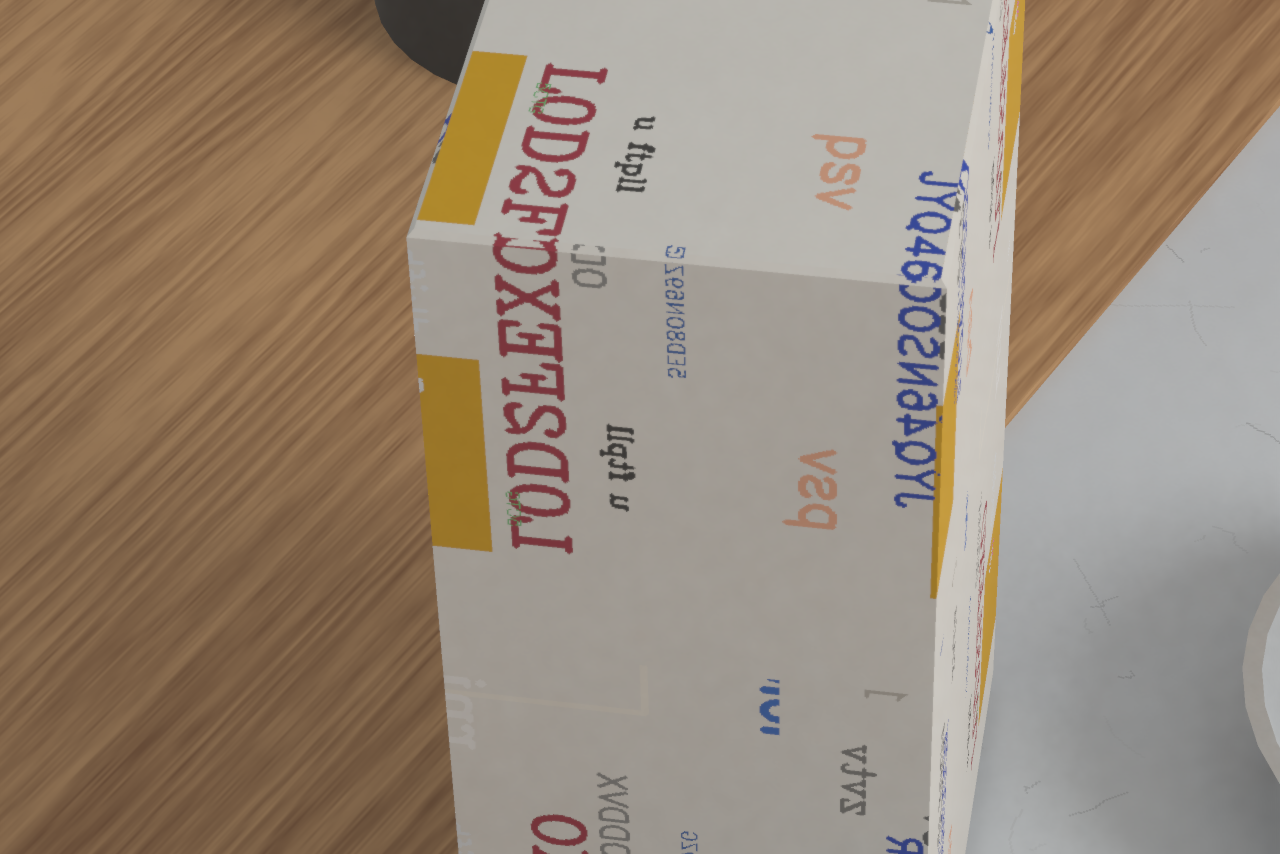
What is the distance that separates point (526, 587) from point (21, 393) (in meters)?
0.217

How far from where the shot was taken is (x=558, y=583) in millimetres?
525

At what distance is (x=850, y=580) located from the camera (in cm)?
51.5

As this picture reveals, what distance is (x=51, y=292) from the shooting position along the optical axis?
740mm

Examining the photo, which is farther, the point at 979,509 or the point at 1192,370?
the point at 1192,370

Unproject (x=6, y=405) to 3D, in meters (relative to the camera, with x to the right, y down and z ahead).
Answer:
(-0.111, -0.004, 0.718)

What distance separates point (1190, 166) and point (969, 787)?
0.564 feet

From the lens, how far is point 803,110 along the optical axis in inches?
19.80

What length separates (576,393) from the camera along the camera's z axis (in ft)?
1.645

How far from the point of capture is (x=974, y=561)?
0.585m

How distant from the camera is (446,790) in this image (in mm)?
650

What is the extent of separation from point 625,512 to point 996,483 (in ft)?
0.394

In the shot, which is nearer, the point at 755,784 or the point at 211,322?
the point at 755,784

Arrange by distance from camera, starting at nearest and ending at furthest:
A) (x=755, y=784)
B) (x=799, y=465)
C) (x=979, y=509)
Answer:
1. (x=799, y=465)
2. (x=755, y=784)
3. (x=979, y=509)

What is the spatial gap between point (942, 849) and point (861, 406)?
105 mm

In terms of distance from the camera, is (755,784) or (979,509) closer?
(755,784)

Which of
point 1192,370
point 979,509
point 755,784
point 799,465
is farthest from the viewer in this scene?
point 1192,370

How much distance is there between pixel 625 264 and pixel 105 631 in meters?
0.217

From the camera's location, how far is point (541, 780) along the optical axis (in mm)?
551

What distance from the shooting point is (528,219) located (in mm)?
489

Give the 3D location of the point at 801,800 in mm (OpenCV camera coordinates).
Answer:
(21, 49, 545)

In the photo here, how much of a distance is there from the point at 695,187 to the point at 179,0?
329 millimetres

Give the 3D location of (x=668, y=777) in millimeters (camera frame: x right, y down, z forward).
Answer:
(4, 47, 546)
